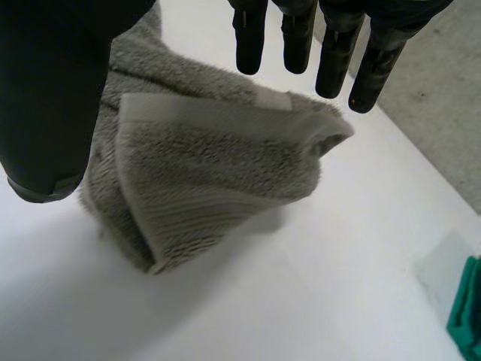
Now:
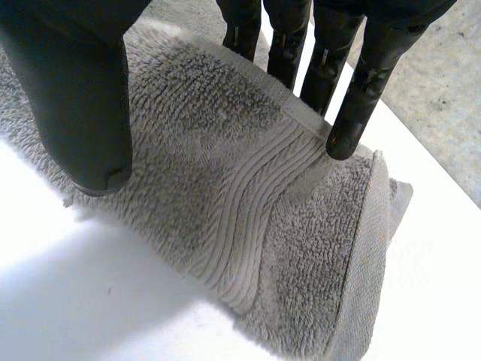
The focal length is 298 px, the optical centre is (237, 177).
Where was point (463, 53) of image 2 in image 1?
[439, 49]
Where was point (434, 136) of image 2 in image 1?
[415, 126]
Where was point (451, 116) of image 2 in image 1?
[429, 107]
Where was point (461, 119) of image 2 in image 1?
[439, 109]
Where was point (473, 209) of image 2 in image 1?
[450, 192]
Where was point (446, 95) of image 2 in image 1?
[425, 88]
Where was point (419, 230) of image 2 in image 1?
[395, 208]
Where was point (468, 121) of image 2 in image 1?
[445, 111]
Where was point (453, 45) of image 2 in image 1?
[430, 41]
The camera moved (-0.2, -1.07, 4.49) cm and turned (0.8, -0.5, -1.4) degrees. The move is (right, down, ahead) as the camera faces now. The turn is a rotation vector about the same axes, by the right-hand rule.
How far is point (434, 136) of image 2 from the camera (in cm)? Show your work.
Match in image 1: (415, 126)
Lens distortion: small
Without the rotation = (415, 126) rotated by (-0.8, 0.5, 1.4) degrees = (419, 134)
Shift in x = 419 - 434 = -15 px
Pixels from centre = 419 - 237 = 182 px
Depth = (focal length * move right - pixels from centre * move ahead) / shift = (298 * (-0.2) - 182 * 4.49) / (-15) = (-59.6 - 817.18) / (-15) = -876.78 / (-15) = 58.5 cm
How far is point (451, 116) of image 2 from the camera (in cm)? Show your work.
Match in image 1: (429, 107)
Lens distortion: small
Without the rotation = (429, 107) rotated by (-0.8, 0.5, 1.4) degrees = (434, 116)
Shift in x = 434 - 451 = -17 px
Pixels from centre = 434 - 237 = 197 px
Depth = (focal length * move right - pixels from centre * move ahead) / shift = (298 * (-0.2) - 197 * 4.49) / (-17) = (-59.6 - 884.53) / (-17) = -944.13 / (-17) = 55.5 cm
